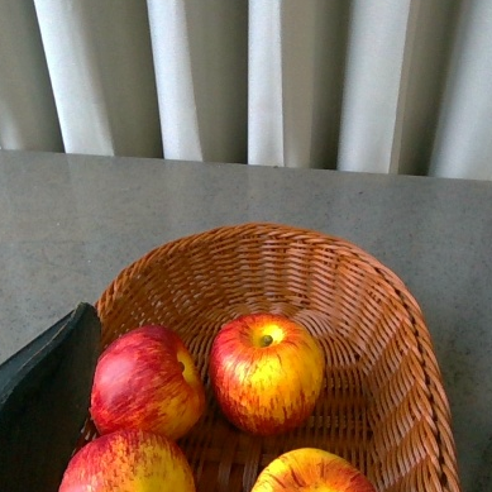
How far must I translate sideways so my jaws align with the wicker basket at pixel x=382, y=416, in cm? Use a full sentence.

The TCP must translate sideways to align with the wicker basket, by 7.4 centimetres right.

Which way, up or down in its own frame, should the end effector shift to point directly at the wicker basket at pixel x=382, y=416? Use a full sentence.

In the gripper's frame, the vertical direction toward the wicker basket at pixel x=382, y=416 is down.

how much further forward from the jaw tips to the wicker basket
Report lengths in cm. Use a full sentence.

The approach-axis offset between the TCP and the wicker basket is 13.7 centimetres.

